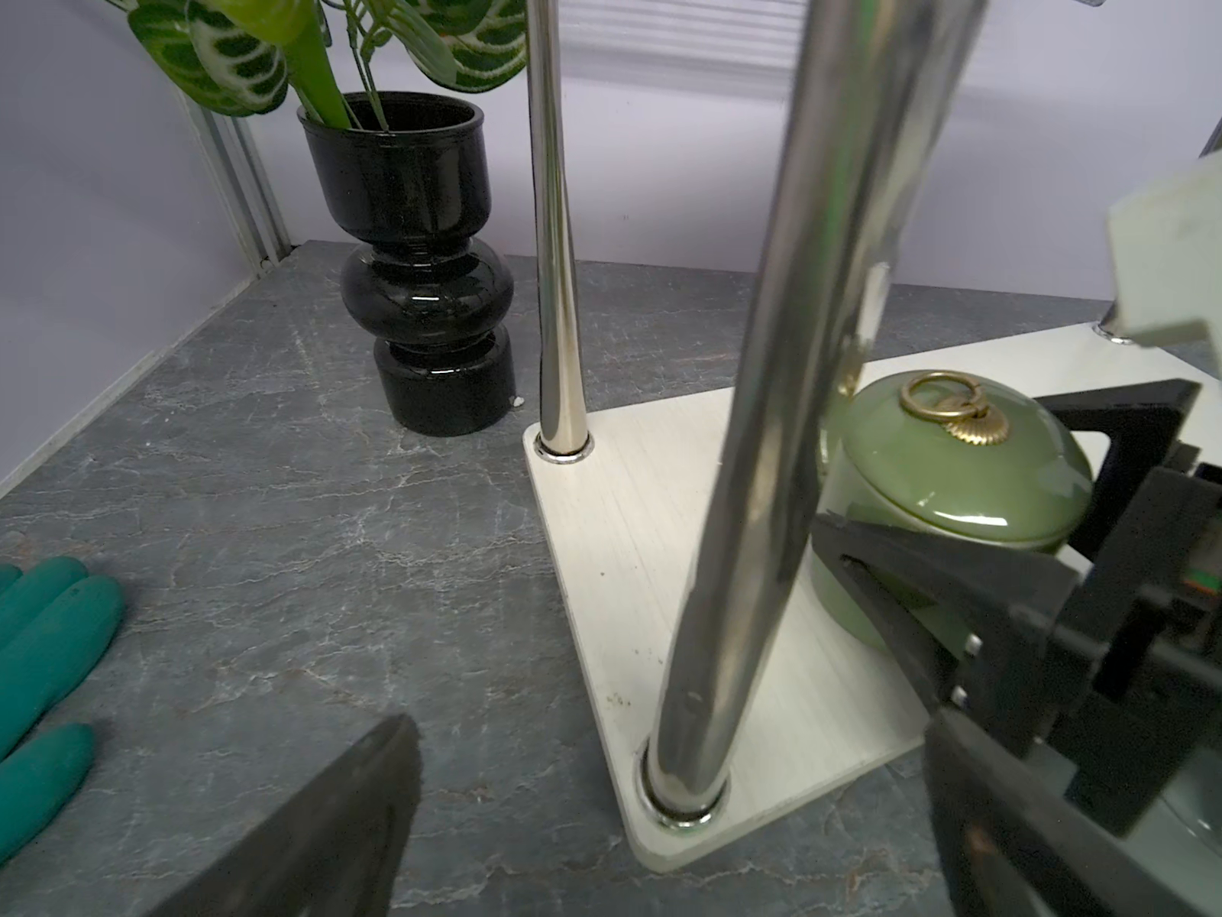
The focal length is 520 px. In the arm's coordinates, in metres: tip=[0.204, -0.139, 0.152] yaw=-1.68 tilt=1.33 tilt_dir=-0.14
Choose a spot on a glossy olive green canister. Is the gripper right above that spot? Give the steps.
Glossy olive green canister: pixel (952, 483)
Going straight down, the gripper lands at: (616, 912)
Offset right in the picture ≈ 0.086 m
Offset up in the picture ≈ 0.069 m
Picture right, in the arm's axes = (cos(yaw), sin(yaw)) = (cos(-1.68), sin(-1.68)) = (-0.109, -0.994)
Picture up, in the arm's axes = (-sin(yaw), cos(yaw)) = (0.994, -0.109)
Move = offset right × picture right + offset up × picture up = 0.086 × (-0.109, -0.994) + 0.069 × (0.994, -0.109) = (0.059, -0.093) m
New position = tip + move = (0.204, -0.139) + (0.059, -0.093) = (0.263, -0.232) m
Length of the move = √(0.059² + (-0.093)²) = 0.110 m
Lined up (within 0.02 m)? 0.110 ≥ 0.02, so no
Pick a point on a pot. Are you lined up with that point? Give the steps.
Pot: pixel (429, 261)
Going straight down, the gripper lands at: (616, 912)
Offset right in the picture ≈ -0.130 m
Offset up in the picture ≈ 0.256 m
Picture right, in the arm's axes = (cos(yaw), sin(yaw)) = (cos(-1.68), sin(-1.68)) = (-0.109, -0.994)
Picture up, in the arm's axes = (-sin(yaw), cos(yaw)) = (0.994, -0.109)
Move = offset right × picture right + offset up × picture up = -0.130 × (-0.109, -0.994) + 0.256 × (0.994, -0.109) = (0.269, 0.101) m
New position = tip + move = (0.204, -0.139) + (0.269, 0.101) = (0.473, -0.038) m
Length of the move = √(0.269² + 0.101²) = 0.287 m
Lined up (within 0.02 m)? 0.287 ≥ 0.02, so no
